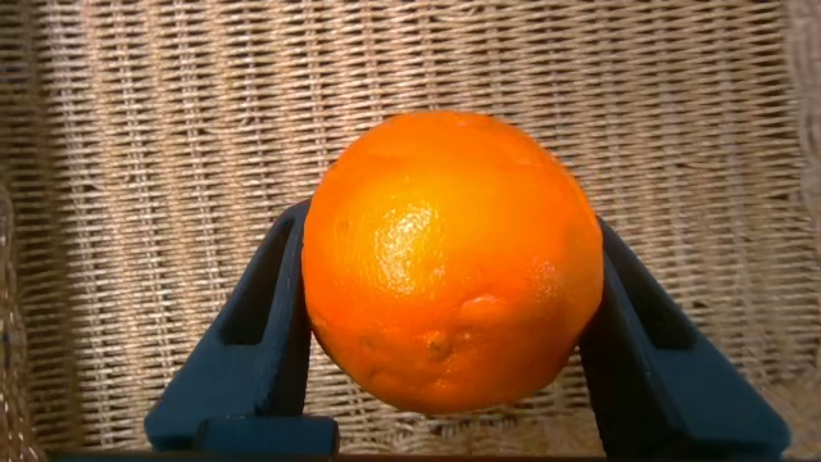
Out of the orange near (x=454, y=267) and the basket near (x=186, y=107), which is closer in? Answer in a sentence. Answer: I'd say the orange.
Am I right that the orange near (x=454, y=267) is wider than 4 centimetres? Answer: Yes.
